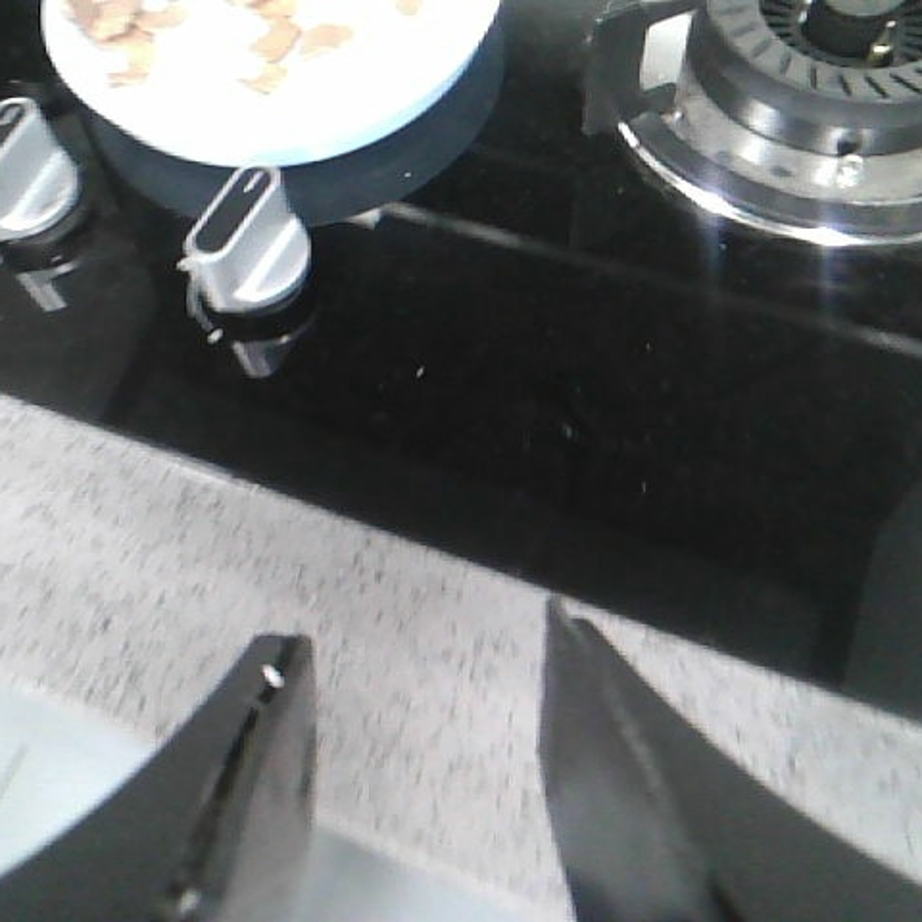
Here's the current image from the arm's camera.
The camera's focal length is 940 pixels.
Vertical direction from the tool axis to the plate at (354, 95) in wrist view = up
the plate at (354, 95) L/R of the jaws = left
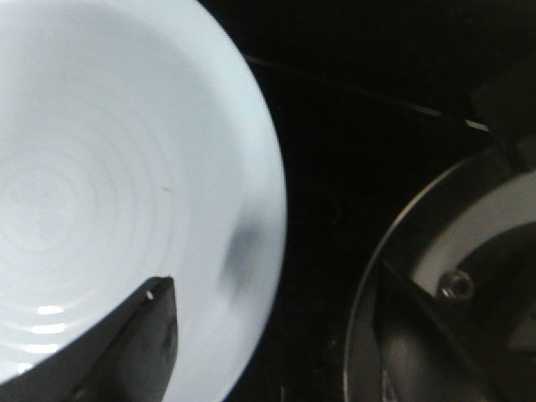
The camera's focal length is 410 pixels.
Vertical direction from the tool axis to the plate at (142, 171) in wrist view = up
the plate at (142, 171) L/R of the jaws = left
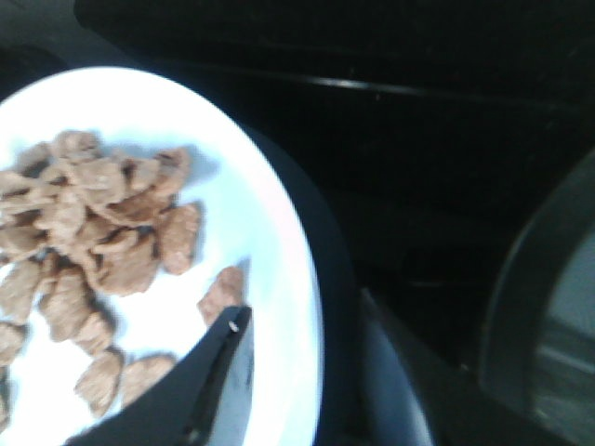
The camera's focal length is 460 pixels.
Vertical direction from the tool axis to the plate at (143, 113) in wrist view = up
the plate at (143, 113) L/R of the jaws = left
